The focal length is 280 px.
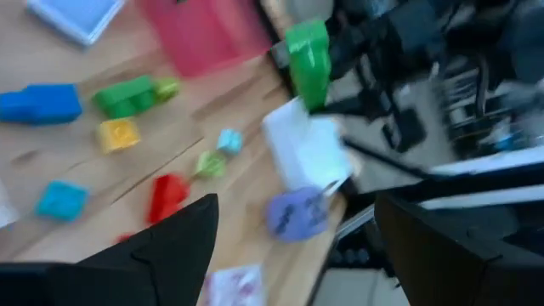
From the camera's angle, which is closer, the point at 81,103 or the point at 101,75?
the point at 81,103

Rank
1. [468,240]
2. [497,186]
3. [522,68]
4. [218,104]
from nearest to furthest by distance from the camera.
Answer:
[468,240]
[522,68]
[218,104]
[497,186]

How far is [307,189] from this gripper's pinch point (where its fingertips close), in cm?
37.4

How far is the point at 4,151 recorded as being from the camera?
0.254 meters

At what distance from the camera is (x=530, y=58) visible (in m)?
0.230

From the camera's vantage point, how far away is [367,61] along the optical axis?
12.00 inches

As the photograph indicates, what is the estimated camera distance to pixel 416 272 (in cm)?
8.2

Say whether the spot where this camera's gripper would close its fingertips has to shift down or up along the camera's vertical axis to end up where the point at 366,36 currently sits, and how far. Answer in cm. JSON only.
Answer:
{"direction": "up", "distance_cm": 14.7}

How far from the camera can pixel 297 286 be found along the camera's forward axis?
1.675 ft

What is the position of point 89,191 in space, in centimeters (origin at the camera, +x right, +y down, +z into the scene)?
(-20.1, 3.9, 29.7)

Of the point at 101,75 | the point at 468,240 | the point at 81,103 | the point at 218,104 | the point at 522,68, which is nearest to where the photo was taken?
the point at 468,240

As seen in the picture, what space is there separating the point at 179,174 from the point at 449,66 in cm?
35.6

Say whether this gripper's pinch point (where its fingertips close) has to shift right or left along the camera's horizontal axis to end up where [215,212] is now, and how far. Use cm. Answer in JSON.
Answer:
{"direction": "left", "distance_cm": 3.2}

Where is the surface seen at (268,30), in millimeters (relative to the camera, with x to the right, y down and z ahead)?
(-14, -285, 623)

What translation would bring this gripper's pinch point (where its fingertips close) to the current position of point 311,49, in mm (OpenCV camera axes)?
(18, -100, 100)

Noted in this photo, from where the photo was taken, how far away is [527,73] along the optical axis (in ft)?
0.768

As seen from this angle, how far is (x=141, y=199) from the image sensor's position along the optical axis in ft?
1.108

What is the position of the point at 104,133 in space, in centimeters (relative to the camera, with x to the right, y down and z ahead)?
(-19.0, -2.4, 30.5)

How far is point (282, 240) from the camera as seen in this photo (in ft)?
1.680

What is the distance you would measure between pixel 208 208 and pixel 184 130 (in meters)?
0.341

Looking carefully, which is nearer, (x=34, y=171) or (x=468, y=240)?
(x=468, y=240)

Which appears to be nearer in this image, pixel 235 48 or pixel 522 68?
pixel 522 68

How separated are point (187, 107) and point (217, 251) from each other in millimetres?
221

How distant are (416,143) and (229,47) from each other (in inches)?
15.57

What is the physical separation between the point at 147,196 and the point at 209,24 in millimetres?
335

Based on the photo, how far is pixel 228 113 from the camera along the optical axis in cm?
48.6

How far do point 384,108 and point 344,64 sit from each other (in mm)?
71
